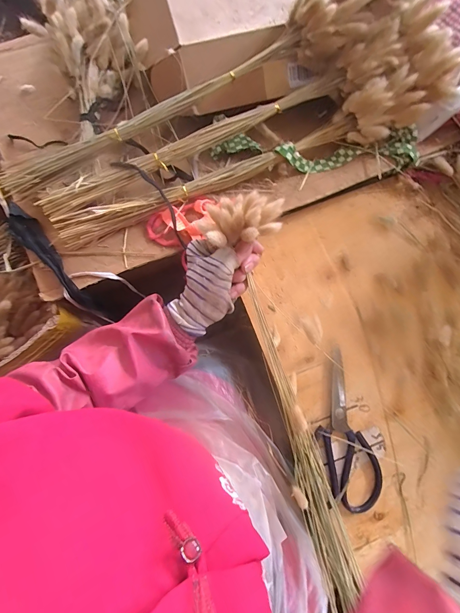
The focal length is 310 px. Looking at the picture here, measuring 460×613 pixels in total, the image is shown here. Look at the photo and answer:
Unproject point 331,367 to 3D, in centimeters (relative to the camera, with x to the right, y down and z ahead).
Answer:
(14.1, 8.5, 42.6)

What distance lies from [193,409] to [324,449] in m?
0.18

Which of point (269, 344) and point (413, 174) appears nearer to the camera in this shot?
point (269, 344)

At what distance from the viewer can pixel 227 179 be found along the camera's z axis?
17.02 inches

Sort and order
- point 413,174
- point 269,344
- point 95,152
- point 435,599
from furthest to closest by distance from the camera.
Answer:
point 413,174 > point 95,152 > point 269,344 > point 435,599

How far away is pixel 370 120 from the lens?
0.42 metres

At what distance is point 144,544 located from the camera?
0.610 feet

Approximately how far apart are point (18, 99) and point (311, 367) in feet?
1.99

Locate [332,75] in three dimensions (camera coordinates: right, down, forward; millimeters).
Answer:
(142, -319, 421)

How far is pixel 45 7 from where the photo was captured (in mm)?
416

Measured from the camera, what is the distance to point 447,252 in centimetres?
44.6

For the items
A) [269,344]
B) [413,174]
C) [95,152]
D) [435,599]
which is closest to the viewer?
[435,599]

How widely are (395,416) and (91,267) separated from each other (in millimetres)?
460

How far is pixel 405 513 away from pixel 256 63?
616mm

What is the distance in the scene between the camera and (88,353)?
36.7 cm

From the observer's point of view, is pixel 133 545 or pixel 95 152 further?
pixel 95 152

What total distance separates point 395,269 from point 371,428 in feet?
0.75

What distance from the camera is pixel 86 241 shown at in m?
0.43

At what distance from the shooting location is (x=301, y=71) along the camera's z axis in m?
0.45

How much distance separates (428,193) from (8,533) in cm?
59.4

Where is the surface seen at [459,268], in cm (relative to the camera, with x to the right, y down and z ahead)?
(33.0, -5.5, 44.0)

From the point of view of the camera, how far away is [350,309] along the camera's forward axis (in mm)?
444

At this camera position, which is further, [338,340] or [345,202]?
[345,202]
